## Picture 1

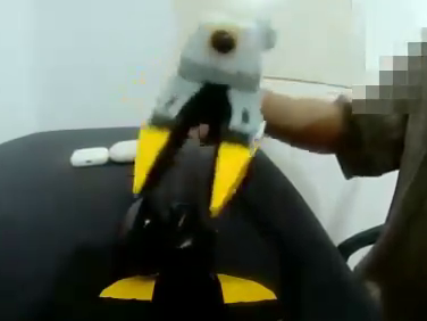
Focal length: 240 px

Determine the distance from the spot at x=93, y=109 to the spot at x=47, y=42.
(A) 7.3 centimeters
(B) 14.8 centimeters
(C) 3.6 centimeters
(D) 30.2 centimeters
D

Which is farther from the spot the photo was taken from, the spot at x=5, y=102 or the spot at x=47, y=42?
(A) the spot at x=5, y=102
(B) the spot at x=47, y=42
B

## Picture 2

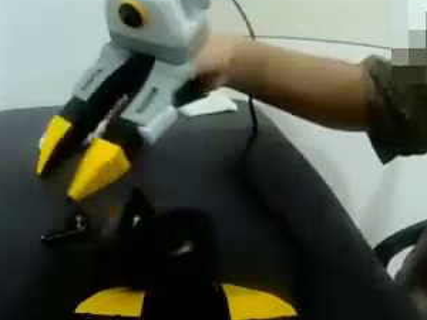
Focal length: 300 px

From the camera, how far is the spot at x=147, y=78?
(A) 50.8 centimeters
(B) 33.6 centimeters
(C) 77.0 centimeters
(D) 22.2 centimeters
D

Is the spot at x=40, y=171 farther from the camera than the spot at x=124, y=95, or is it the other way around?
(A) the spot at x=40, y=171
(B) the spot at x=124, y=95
B

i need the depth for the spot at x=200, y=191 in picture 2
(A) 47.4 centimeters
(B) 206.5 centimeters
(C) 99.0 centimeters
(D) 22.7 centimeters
D

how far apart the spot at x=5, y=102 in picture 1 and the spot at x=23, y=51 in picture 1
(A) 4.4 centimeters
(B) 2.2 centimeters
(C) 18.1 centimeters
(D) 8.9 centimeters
C

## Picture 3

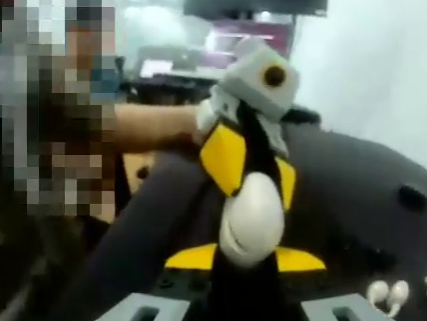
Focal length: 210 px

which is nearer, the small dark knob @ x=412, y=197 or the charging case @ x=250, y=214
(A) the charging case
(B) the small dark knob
A

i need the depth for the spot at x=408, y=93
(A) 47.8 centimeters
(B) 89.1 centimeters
A

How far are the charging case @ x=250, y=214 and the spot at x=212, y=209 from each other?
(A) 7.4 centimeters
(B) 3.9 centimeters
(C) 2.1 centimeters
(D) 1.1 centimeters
A

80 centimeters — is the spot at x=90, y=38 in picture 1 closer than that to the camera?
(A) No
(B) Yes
B

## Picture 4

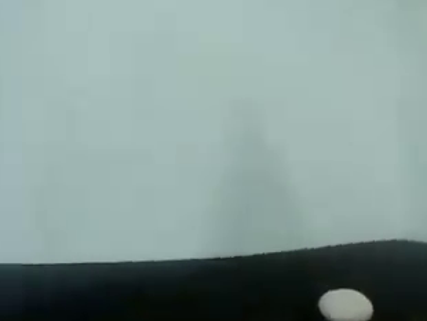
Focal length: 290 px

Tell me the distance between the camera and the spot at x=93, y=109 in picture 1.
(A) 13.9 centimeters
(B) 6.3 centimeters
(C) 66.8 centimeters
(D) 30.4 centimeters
C

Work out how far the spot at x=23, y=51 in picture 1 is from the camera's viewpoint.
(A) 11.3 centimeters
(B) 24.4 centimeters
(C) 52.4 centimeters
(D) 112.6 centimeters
C

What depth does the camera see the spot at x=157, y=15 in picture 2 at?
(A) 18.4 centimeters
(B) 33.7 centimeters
A

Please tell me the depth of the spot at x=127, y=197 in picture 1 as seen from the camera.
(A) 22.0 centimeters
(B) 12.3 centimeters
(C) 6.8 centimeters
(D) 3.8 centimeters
A

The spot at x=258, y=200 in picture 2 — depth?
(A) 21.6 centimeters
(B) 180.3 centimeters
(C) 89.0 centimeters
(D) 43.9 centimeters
A

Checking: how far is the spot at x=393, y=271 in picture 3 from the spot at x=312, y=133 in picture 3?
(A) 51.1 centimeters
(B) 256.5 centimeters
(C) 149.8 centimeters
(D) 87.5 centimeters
A

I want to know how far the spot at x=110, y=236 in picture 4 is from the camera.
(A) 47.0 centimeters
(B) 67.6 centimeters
A

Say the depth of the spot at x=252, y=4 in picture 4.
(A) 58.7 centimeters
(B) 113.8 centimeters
A

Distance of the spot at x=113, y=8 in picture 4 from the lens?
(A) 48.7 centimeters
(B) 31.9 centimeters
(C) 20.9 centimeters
A

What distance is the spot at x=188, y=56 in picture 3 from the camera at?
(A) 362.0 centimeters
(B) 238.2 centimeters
B

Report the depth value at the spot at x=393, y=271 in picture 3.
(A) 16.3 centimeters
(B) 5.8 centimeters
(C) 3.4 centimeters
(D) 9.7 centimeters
D

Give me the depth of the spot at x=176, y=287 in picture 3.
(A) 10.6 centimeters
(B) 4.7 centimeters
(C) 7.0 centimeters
C

